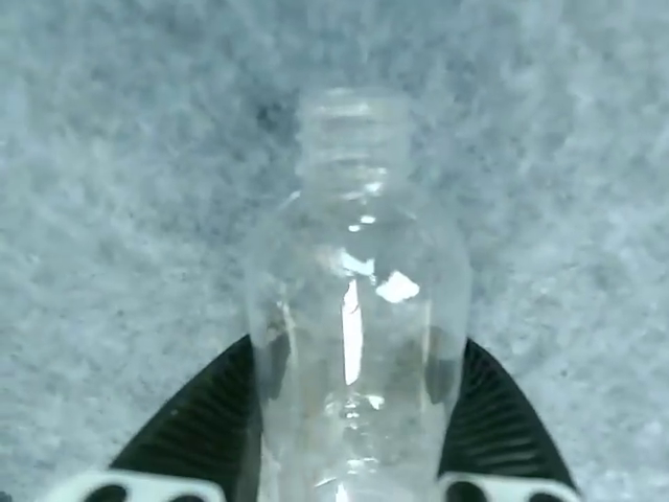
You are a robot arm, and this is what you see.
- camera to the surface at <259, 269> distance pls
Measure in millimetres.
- Around 110 millimetres.
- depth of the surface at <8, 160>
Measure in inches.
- Around 4.3 inches.
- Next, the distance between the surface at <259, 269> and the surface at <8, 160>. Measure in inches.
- Around 2.5 inches.
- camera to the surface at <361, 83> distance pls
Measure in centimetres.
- Around 9.2 centimetres.
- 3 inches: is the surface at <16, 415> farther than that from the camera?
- Yes.
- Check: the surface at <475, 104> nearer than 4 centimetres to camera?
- No.
